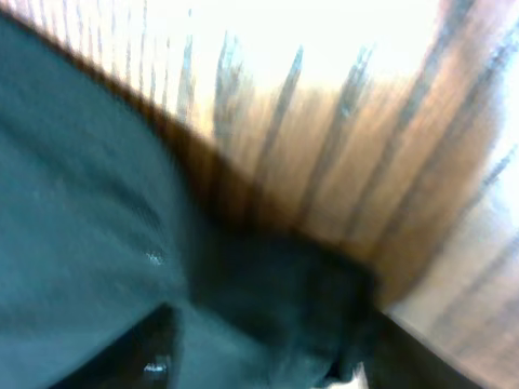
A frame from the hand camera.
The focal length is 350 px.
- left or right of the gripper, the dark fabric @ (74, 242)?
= left
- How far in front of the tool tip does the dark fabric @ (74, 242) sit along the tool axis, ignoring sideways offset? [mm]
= 23
